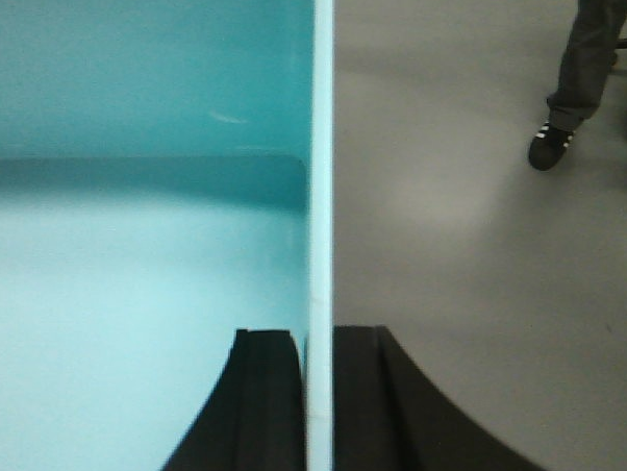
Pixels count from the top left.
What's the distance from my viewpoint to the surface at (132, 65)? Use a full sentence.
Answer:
From the lens, the surface at (132, 65) is about 0.23 metres away.
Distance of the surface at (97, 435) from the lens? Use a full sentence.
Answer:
The distance between the lens and the surface at (97, 435) is 0.22 metres.
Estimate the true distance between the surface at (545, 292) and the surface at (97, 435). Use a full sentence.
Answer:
The real-world distance between the surface at (545, 292) and the surface at (97, 435) is approximately 1.36 metres.
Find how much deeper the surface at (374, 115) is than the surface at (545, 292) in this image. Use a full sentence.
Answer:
The extra depth of the surface at (374, 115) over the surface at (545, 292) is 0.34 metres.
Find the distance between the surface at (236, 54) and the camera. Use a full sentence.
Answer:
The range from the camera to the surface at (236, 54) is 0.22 metres.
